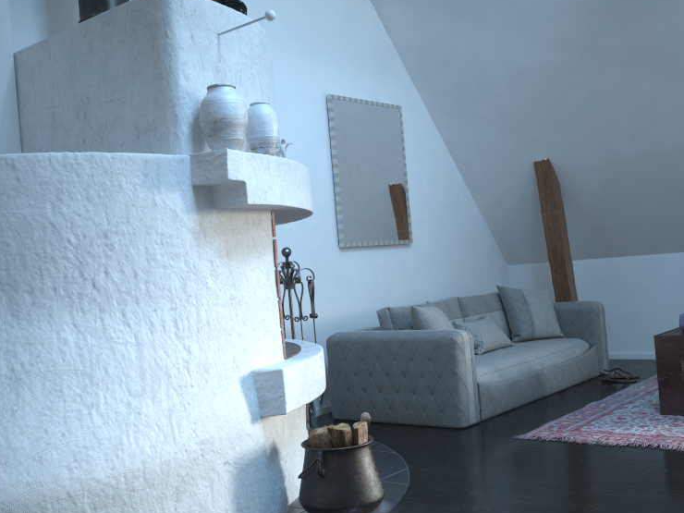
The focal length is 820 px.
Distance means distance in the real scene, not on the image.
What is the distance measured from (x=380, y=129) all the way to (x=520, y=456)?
3312 millimetres

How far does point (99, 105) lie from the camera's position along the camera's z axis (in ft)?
12.2

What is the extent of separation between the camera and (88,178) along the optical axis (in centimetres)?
310

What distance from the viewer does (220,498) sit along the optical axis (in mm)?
3297

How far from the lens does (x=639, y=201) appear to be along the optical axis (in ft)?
23.5

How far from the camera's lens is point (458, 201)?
25.5 ft

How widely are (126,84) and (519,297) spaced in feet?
13.8

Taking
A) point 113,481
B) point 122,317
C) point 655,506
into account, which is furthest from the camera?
point 655,506

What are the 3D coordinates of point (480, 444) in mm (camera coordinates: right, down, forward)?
(787, 1071, 4690)

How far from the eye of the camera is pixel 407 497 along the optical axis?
3734 mm

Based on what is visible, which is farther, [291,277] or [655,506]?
[291,277]

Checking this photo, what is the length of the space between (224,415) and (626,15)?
4417mm

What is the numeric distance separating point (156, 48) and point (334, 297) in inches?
123

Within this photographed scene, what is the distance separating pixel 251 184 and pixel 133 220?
54 centimetres

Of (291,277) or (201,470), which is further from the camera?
(291,277)

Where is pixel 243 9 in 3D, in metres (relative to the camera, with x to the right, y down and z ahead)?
(-0.47, -1.17, 3.91)

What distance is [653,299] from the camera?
753 cm

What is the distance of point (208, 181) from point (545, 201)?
463 cm

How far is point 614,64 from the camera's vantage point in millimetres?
6363

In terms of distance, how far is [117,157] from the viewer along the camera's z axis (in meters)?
3.18

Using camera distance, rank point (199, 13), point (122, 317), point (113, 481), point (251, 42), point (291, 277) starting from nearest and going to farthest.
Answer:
1. point (113, 481)
2. point (122, 317)
3. point (199, 13)
4. point (251, 42)
5. point (291, 277)

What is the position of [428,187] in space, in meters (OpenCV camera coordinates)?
(0.77, -0.62, 7.38)

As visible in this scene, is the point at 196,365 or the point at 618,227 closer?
the point at 196,365
